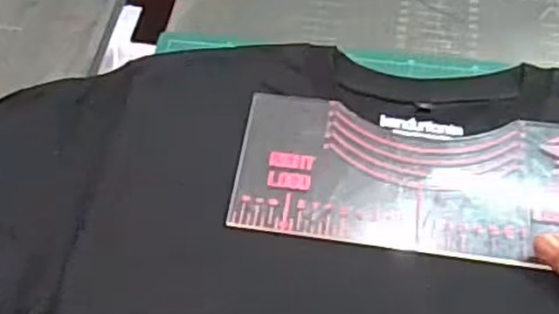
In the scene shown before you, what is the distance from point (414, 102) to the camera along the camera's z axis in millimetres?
532

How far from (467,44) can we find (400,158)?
13.3 cm

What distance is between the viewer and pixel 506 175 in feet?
1.614

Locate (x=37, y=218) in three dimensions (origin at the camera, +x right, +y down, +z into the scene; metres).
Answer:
(-0.174, 0.044, 0.484)

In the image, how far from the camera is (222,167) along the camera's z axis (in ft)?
1.637

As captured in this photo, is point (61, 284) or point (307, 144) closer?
point (61, 284)

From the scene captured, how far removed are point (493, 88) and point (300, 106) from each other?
0.150m

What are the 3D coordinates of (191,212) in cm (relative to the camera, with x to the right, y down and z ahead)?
(-6.2, 3.9, 48.1)

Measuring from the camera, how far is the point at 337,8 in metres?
0.597

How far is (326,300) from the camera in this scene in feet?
1.446

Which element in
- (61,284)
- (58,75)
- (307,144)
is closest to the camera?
(61,284)

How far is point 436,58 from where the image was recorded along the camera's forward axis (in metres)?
0.564

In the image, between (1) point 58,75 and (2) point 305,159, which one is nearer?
(2) point 305,159

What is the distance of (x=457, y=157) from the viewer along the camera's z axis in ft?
1.654

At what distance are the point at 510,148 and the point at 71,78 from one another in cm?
34.8

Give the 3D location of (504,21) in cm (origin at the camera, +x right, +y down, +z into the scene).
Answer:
(18.7, -11.3, 58.7)

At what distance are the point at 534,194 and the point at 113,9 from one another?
38.1 cm

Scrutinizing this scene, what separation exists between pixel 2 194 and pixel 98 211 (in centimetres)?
7.3

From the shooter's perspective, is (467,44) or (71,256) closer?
(71,256)

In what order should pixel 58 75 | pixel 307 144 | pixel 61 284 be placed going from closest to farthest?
pixel 61 284, pixel 307 144, pixel 58 75

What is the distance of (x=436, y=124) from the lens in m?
0.521

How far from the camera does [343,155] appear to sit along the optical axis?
504 millimetres

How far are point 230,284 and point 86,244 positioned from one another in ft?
0.351
